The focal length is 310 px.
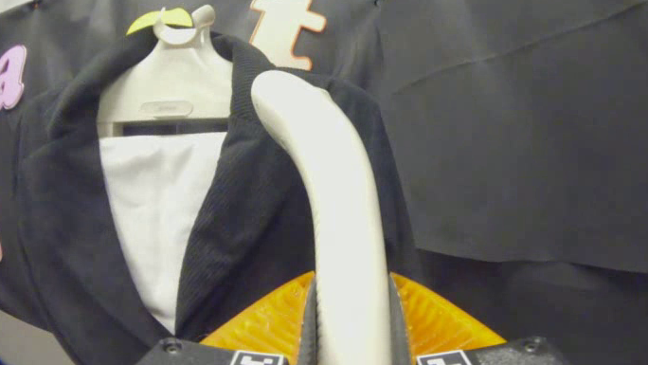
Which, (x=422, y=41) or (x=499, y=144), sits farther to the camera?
(x=422, y=41)

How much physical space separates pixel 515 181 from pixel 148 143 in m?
0.468

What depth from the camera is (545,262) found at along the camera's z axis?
0.347 m

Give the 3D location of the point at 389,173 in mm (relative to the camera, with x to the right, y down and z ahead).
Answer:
(63, -9, 288)

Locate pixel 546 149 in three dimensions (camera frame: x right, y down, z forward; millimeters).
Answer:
(307, -46, 341)

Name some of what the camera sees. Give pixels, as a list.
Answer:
- pale hanger (170, 82)
- white steamer handle (336, 224)

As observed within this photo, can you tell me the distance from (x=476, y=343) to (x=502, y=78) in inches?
18.50

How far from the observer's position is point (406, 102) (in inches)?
25.53

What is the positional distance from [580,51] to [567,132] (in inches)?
5.19

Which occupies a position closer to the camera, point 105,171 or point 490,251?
point 105,171

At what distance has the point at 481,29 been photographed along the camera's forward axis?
41.6cm

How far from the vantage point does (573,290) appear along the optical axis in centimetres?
29.8

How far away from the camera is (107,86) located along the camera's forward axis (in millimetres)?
216

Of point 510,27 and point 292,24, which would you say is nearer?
point 510,27

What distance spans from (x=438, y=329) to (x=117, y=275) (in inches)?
8.85

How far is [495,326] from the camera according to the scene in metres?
0.429

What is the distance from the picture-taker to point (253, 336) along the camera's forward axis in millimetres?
87

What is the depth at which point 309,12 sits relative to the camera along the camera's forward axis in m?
0.700
